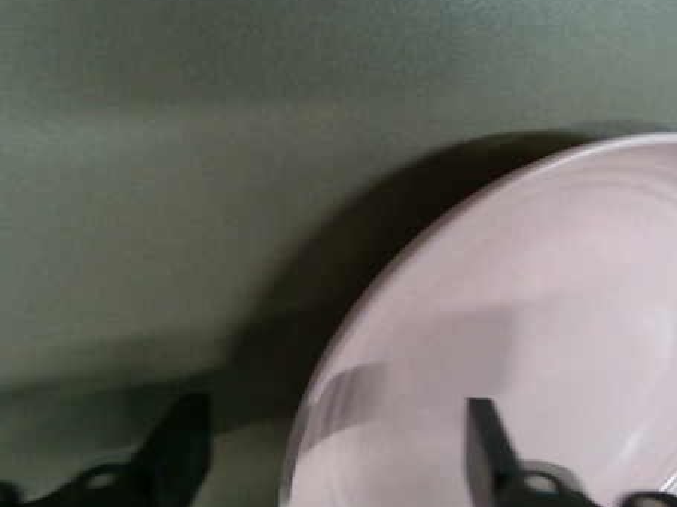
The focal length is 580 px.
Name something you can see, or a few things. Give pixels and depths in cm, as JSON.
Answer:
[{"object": "pink plate", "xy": [594, 307], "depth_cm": 18.9}]

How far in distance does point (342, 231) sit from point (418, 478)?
0.093 m

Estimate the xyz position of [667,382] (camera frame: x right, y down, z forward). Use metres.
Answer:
(0.124, 0.049, 0.212)

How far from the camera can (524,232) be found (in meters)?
0.168

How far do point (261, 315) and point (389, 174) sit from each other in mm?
52

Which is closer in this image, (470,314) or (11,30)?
(11,30)

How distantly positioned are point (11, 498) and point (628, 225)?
0.174m

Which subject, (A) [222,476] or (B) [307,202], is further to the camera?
(A) [222,476]

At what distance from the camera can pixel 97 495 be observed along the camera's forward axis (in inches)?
4.42

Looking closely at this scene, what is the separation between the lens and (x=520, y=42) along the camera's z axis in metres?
0.149

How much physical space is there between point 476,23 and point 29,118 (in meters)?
0.108

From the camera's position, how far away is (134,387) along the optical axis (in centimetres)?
15.7

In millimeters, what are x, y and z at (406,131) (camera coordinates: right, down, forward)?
(18, -32, 150)

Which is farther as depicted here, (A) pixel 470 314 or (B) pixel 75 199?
(A) pixel 470 314

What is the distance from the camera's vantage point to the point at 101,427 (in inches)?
6.25

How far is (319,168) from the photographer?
0.484ft

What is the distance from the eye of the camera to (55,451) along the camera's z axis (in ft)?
0.517

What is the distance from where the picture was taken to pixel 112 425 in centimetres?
15.9
